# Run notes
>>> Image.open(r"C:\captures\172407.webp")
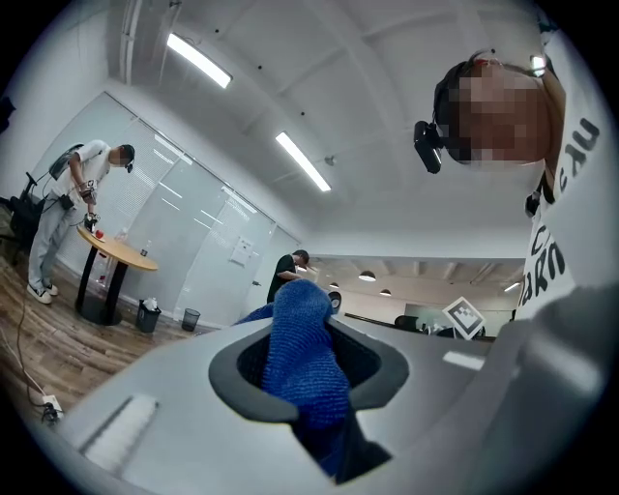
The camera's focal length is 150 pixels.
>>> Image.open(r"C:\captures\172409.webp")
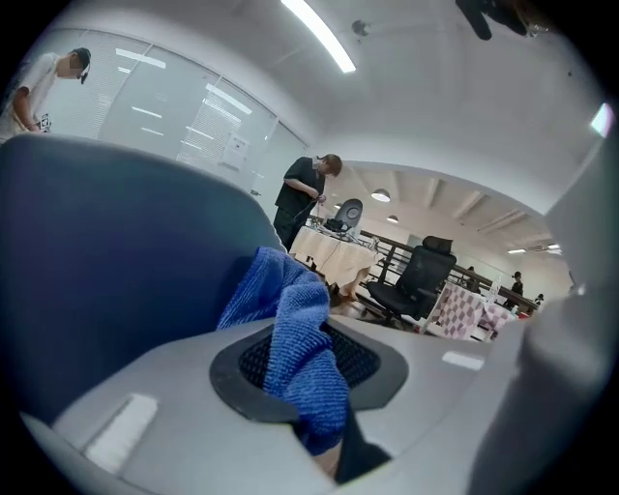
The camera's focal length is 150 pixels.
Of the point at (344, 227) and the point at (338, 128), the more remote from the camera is the point at (338, 128).
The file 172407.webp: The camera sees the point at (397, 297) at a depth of 6.42 m.
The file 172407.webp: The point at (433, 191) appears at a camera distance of 2.33 m.
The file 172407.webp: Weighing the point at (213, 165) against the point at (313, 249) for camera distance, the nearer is the point at (213, 165).
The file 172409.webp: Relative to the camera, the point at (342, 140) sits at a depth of 2.47 m.
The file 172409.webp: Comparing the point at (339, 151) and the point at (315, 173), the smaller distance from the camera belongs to the point at (315, 173).
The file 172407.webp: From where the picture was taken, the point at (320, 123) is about 2.15 m away.
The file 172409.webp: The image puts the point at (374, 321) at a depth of 1.34 m.
